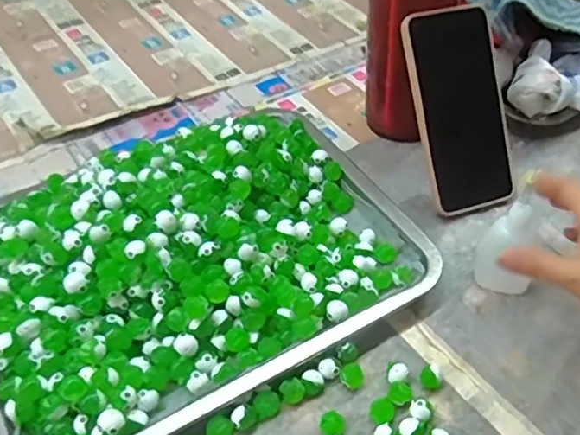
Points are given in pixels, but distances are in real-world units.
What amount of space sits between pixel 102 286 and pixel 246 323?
9.6 cm

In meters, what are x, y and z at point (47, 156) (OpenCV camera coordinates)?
(-0.213, -0.053, 0.571)

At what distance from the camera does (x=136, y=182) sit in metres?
0.458

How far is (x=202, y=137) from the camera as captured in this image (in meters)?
0.504

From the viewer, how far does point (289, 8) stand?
0.754 meters

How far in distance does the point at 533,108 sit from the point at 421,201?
0.496 feet

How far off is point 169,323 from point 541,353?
255 millimetres

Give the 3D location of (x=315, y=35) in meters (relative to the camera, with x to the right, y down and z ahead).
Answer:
(0.034, -0.213, 0.706)

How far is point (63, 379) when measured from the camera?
1.214ft

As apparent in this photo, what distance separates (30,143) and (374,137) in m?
0.315

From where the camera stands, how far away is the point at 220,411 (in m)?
0.364

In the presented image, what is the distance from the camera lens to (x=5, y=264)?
435 millimetres

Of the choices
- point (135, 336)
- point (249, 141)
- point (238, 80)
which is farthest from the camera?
point (238, 80)

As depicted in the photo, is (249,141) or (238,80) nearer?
(249,141)

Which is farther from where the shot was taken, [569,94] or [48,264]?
[569,94]

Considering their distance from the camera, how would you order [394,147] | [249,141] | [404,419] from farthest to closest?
[394,147] → [249,141] → [404,419]

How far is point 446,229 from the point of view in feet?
1.552

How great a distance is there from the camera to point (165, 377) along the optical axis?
387 millimetres

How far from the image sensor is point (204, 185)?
449 millimetres

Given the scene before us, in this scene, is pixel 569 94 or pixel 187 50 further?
pixel 187 50

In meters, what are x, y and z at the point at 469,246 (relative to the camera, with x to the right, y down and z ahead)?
(0.147, 0.023, 0.457)

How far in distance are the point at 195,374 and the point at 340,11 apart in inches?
20.53

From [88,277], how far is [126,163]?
114 millimetres
